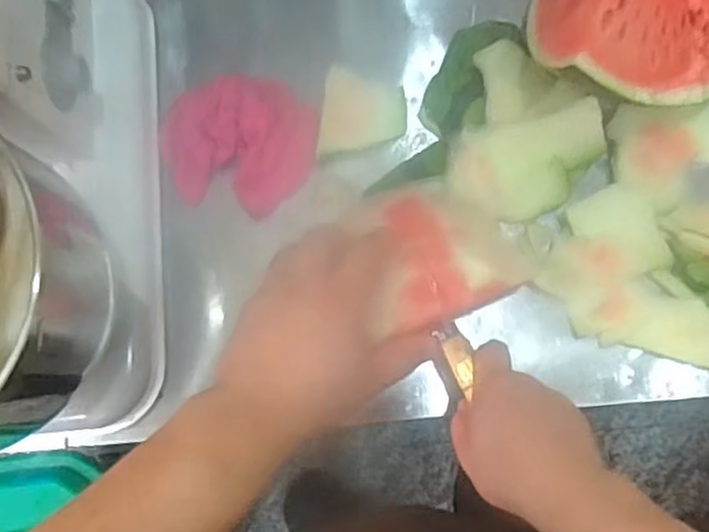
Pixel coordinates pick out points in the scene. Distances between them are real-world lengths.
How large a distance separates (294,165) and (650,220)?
316 millimetres

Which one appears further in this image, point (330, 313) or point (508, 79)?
point (508, 79)

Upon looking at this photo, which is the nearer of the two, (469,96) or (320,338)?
(320,338)

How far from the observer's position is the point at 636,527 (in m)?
0.376

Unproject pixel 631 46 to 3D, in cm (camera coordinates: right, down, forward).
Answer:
(21.2, -16.8, 53.2)

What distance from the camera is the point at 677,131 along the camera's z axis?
61.1 centimetres

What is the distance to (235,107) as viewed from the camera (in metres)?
0.618

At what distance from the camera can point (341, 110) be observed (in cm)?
62.9

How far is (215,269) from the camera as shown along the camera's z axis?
0.622 m

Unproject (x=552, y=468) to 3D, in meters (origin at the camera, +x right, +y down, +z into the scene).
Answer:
(0.123, 0.125, 0.431)

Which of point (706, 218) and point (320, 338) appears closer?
point (320, 338)

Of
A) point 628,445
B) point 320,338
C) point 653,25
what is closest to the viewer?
point 320,338

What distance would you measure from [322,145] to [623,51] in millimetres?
259

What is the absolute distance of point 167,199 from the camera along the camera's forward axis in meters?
0.626

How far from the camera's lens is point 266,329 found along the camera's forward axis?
414 millimetres

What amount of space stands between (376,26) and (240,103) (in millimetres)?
196

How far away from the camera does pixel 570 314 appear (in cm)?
60.0

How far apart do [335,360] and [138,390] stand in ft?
0.791

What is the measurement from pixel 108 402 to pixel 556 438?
1.141 feet

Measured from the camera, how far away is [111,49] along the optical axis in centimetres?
61.1

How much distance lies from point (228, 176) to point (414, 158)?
166 mm

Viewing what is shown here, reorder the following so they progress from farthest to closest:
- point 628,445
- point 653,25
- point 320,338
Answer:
point 628,445
point 653,25
point 320,338

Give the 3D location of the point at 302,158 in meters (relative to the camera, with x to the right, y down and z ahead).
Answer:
(-0.047, -0.097, 0.627)
